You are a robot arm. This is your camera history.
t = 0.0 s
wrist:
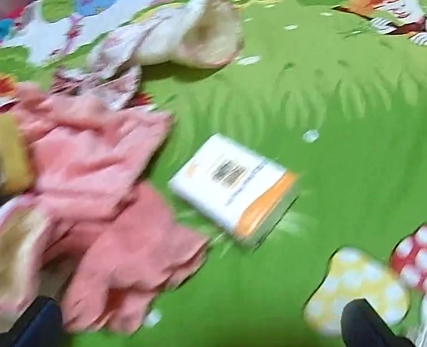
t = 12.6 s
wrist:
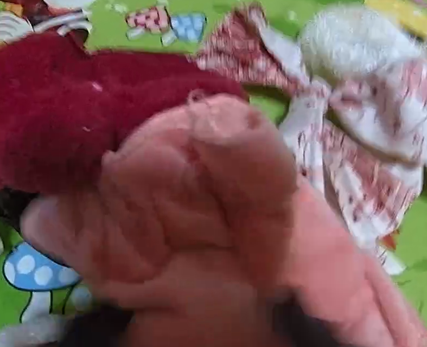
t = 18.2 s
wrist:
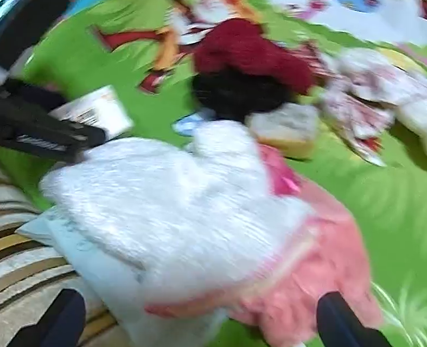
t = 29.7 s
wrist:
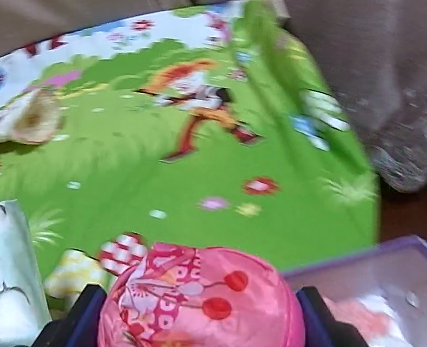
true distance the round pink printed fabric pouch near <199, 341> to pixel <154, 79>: 0.517 meters.
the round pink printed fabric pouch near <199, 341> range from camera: 0.089 meters.
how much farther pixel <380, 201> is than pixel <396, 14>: 0.425 meters.
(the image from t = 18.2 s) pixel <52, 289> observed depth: 0.173 meters.
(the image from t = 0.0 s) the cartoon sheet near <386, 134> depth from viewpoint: 0.238 meters.
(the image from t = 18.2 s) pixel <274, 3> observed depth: 0.504 meters.
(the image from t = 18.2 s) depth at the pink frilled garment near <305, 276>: 0.209 meters.
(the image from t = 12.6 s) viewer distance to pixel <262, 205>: 0.090 meters.
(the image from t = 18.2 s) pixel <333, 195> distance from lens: 0.287 meters.
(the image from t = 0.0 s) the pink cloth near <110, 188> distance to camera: 0.242 meters.
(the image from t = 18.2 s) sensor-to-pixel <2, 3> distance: 0.159 meters.
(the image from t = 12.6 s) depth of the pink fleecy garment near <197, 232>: 0.097 meters.
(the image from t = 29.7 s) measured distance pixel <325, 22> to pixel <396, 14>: 0.180 meters.
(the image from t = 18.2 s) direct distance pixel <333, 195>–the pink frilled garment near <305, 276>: 0.103 meters.
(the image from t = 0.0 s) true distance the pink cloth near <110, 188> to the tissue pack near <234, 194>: 0.095 meters.
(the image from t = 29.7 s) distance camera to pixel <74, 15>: 0.640 meters.
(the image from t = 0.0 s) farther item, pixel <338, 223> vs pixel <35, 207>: Pixel <338, 223>.
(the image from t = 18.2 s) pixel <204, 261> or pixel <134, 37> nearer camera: Pixel <204, 261>.
